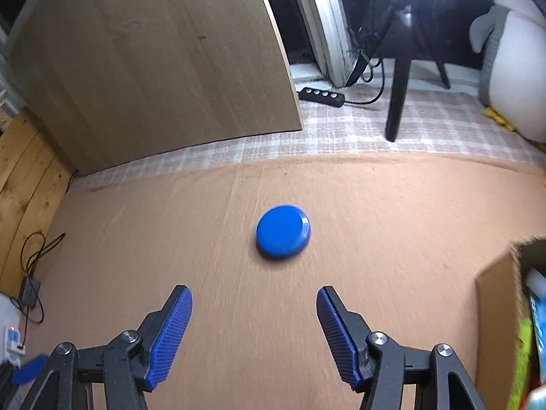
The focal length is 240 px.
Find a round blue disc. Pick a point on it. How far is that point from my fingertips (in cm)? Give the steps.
Where the fingertips would meet: at (254, 293), depth ≈ 12.9 cm
Round blue disc: at (283, 232), depth ≈ 21.5 cm
Forward = object depth - fingertip depth = 21.5 - 12.9 = 8.6 cm
Right of the fingertips ≈ 2.6 cm
Down from the fingertips ≈ -3.2 cm
Straight-line distance = √(forward² + right² + down²) = √(8.6² + 2.6² + (-3.2)²) = 9.5 cm
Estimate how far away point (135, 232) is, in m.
0.309
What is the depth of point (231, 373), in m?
0.181
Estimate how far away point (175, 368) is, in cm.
19.9
